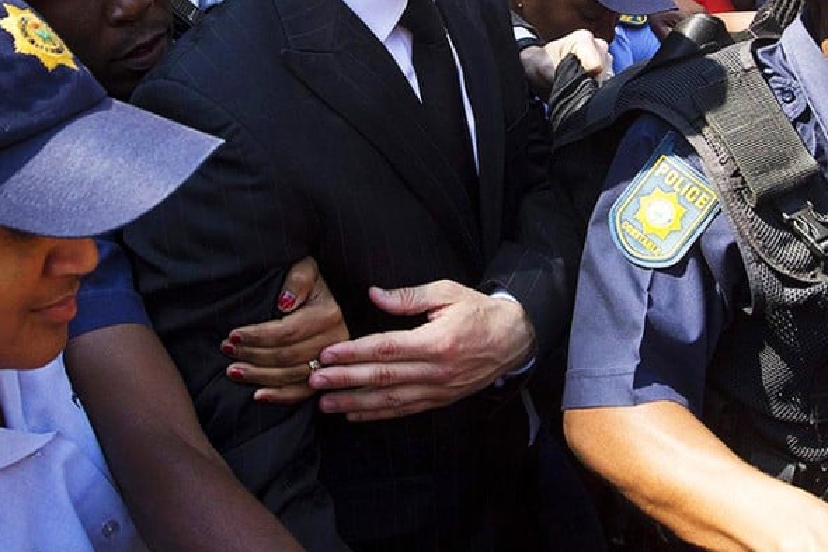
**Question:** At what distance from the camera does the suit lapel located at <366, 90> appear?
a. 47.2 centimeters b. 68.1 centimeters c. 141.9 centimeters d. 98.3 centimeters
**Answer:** c

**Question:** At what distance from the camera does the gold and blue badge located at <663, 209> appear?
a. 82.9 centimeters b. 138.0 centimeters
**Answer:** b

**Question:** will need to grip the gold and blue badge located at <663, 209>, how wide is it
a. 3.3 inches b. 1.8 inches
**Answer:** a

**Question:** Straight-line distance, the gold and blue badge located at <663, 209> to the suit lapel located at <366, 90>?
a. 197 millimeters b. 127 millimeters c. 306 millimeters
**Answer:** c

